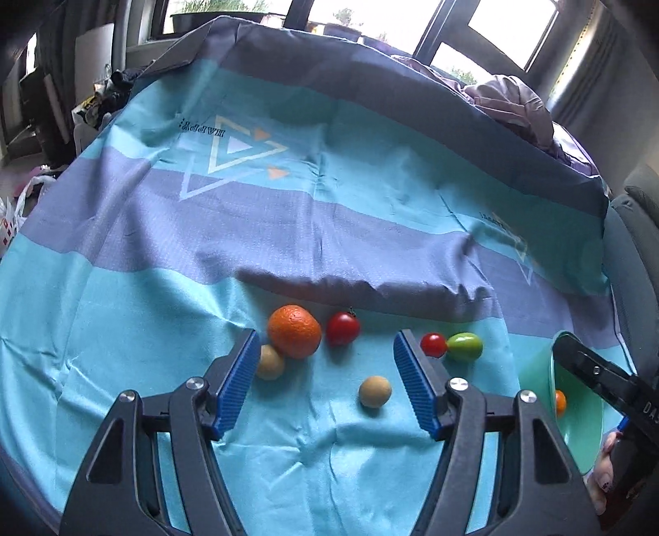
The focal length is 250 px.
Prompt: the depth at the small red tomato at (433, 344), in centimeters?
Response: Depth: 22 centimeters.

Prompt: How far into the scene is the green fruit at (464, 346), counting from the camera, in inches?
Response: Depth: 9 inches.

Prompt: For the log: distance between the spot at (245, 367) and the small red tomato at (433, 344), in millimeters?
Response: About 187 millimeters.

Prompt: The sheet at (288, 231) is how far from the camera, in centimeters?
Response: Roughly 26 centimeters from the viewpoint.

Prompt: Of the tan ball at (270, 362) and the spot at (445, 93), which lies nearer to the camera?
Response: The tan ball at (270, 362) is nearer.

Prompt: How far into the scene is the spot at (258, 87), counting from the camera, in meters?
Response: Roughly 0.35 meters from the viewpoint.

